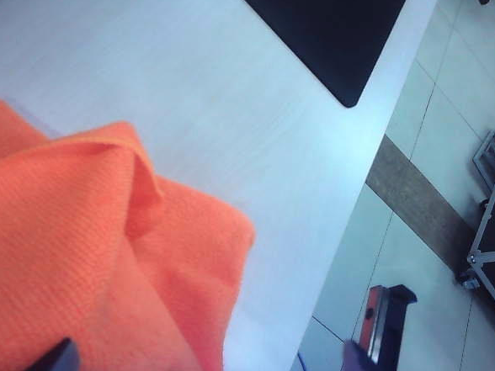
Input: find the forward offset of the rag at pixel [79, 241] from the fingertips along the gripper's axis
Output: Looking down the gripper's axis, the fingertips are behind the rag at pixel [79, 241] by 3.7 centimetres.
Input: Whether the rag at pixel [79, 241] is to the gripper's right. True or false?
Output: False.
